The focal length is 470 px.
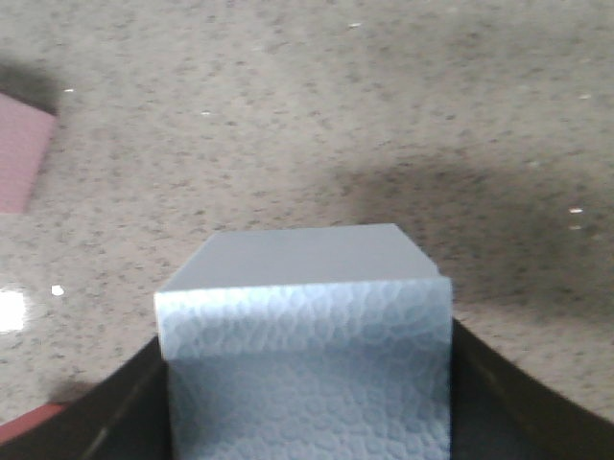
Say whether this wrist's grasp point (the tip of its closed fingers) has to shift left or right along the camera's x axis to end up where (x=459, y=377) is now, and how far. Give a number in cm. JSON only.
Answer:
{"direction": "right", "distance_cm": 2.7}

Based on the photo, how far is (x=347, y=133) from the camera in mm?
237

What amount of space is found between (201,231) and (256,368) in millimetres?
159

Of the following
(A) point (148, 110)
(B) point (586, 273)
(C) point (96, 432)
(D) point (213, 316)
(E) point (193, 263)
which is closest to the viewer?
(C) point (96, 432)

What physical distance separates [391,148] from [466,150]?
0.115ft

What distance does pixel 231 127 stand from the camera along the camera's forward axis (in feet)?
0.811

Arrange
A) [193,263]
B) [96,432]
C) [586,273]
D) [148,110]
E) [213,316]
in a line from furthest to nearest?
[148,110], [586,273], [193,263], [213,316], [96,432]

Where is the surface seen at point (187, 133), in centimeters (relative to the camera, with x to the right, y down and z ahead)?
(-6.2, -4.5, 25.2)

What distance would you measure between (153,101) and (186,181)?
1.89 inches

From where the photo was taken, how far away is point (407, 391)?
0.097 meters

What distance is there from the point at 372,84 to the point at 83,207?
0.170m

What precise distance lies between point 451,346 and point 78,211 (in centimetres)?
23.2

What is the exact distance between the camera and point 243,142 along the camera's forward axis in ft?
0.807

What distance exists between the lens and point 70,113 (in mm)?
266

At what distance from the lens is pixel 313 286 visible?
0.312 ft

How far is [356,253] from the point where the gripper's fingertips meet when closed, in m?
0.026

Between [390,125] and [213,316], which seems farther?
[390,125]

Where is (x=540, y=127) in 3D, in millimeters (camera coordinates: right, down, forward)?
(109, -42, 220)

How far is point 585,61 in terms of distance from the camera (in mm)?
217

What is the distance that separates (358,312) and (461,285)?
0.476ft

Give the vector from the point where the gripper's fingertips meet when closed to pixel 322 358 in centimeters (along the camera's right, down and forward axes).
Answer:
(0.1, -0.3, -2.0)

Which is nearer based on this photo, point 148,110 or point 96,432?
point 96,432

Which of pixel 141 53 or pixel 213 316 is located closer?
pixel 213 316

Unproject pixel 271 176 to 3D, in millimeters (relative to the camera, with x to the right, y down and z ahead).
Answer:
(-17, -22, 243)

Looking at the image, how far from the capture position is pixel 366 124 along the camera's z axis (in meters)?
0.235

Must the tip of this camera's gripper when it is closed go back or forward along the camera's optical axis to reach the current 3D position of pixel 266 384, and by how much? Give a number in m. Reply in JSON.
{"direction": "back", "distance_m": 0.018}

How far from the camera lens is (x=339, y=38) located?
238mm
